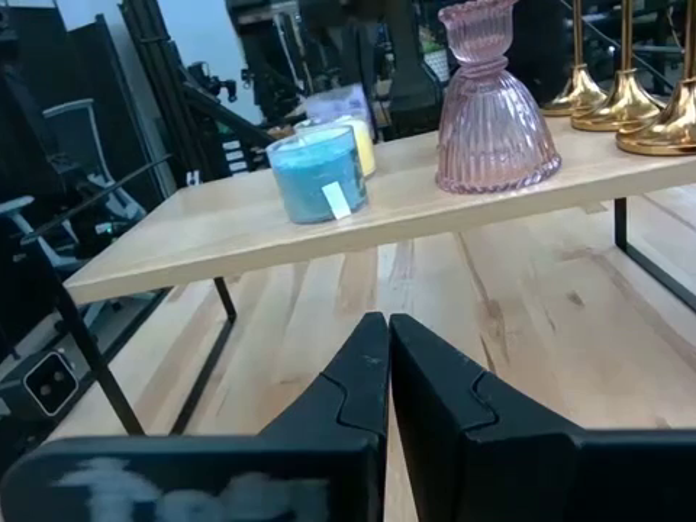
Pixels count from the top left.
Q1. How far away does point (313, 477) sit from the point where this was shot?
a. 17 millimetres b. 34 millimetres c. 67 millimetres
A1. b. 34 millimetres

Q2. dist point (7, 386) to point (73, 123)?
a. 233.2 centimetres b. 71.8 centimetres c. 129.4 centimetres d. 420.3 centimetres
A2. a. 233.2 centimetres

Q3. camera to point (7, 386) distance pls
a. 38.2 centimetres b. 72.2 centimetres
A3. a. 38.2 centimetres

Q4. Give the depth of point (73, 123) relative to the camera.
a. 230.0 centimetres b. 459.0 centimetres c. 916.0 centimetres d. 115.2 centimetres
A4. a. 230.0 centimetres

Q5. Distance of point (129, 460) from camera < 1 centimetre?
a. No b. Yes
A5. a. No

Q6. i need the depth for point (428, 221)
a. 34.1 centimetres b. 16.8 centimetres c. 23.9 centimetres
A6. c. 23.9 centimetres

